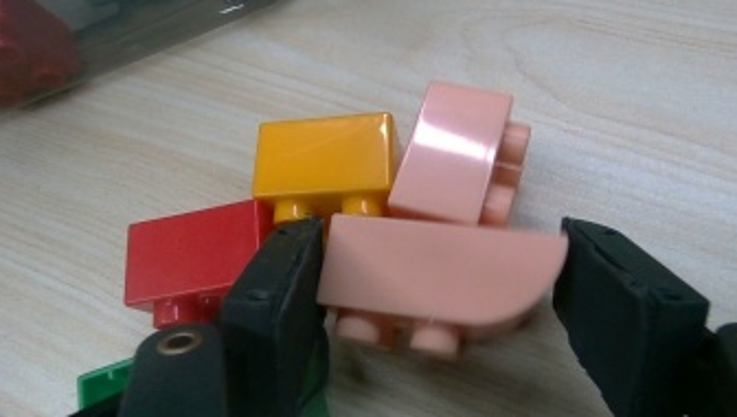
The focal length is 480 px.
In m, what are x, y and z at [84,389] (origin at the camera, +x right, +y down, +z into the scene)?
(-0.053, 0.034, 0.091)

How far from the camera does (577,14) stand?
0.146m

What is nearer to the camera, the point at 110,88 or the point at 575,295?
the point at 575,295

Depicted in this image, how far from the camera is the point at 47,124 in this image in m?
0.173

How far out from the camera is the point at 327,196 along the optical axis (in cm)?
10.5

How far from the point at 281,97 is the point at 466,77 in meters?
0.059

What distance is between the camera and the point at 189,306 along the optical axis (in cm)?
10.7

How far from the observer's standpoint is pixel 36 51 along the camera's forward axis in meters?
0.153

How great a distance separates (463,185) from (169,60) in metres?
0.125

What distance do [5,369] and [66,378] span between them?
0.067ft

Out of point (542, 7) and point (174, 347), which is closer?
point (174, 347)

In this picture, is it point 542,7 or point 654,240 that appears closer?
point 654,240

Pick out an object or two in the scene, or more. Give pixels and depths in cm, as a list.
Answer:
- orange brick [327,156]: 10.7 cm
- curved pink brick [435,273]: 7.9 cm
- red brick [189,260]: 10.6 cm

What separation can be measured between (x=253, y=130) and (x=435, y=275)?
9.6cm

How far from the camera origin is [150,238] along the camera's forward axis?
10.9 centimetres

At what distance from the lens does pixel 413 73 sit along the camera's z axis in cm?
15.0

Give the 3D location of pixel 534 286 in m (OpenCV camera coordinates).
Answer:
(0.028, 0.013, 0.077)

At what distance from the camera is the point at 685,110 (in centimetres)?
12.7
